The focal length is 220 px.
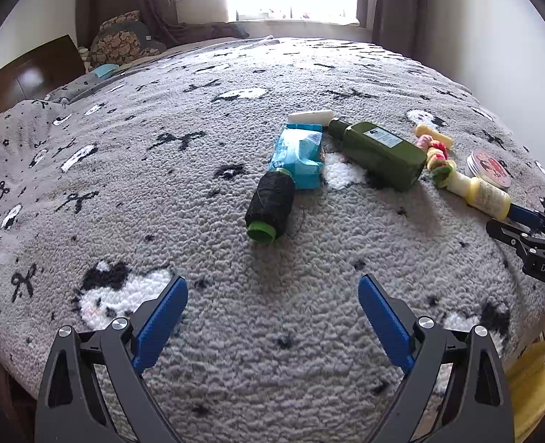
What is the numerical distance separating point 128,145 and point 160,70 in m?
0.552

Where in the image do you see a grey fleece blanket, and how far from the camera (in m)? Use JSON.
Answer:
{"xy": [238, 326], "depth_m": 0.118}

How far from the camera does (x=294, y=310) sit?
12.3cm

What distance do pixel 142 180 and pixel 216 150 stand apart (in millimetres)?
89

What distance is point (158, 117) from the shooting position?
30.6cm

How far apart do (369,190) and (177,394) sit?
210 mm

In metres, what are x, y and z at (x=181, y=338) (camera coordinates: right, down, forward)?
(-0.055, 0.071, 0.113)

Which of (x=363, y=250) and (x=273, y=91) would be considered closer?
(x=363, y=250)

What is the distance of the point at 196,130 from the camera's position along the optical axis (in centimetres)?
26.3

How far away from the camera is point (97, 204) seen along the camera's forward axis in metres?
0.188

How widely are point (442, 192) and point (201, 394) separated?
26.5 centimetres

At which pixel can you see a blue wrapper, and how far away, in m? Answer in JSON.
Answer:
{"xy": [299, 157], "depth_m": 0.176}

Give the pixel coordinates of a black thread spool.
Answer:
(270, 207)

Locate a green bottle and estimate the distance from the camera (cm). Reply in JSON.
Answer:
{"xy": [378, 153], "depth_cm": 17.6}

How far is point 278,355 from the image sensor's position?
0.107 meters

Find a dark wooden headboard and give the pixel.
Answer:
[25, 74]

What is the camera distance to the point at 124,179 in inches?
8.34

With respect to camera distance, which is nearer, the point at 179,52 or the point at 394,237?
the point at 394,237

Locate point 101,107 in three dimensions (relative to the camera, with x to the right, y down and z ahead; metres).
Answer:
(-0.481, -0.314, 0.419)

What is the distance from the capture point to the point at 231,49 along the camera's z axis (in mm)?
658

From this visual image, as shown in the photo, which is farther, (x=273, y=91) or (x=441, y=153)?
(x=273, y=91)

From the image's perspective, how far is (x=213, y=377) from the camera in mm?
100

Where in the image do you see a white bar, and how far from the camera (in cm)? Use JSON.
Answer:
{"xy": [310, 117], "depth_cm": 23.4}
